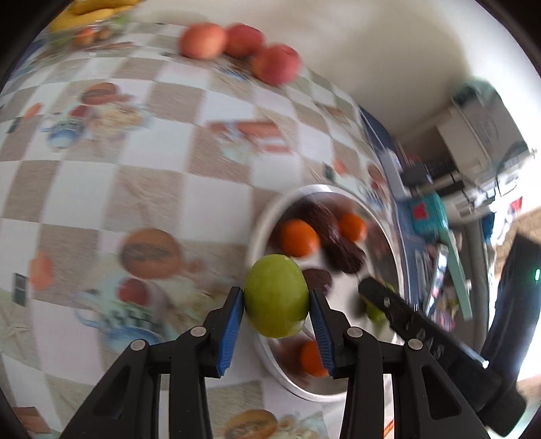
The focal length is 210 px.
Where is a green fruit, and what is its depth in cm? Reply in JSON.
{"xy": [276, 295], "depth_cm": 10.3}
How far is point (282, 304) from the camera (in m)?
0.105
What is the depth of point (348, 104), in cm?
39.9
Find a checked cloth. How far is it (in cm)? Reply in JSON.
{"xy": [101, 189], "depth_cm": 12.5}
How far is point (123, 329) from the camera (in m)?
0.111
